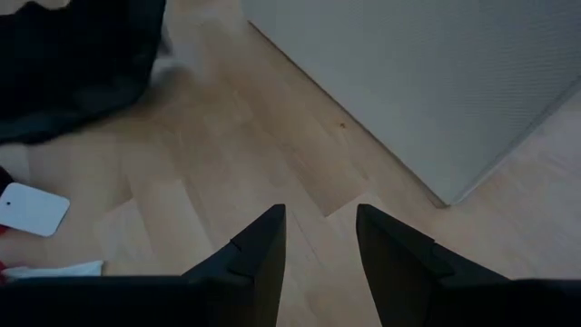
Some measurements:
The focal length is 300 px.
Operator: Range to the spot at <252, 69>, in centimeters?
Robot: Relative to the camera, the spot at <252, 69> sits at a depth of 31.8 cm.
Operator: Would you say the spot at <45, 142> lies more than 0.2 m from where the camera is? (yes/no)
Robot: yes
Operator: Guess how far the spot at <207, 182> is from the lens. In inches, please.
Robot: The camera sees the spot at <207, 182> at a depth of 10.5 in.
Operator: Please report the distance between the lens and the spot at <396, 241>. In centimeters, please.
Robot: The spot at <396, 241> is at a depth of 7.4 cm.
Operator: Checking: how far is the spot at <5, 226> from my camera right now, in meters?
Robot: The z-distance from the camera to the spot at <5, 226> is 0.275 m.
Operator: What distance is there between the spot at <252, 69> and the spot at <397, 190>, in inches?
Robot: The distance from the spot at <252, 69> to the spot at <397, 190> is 7.7 in.
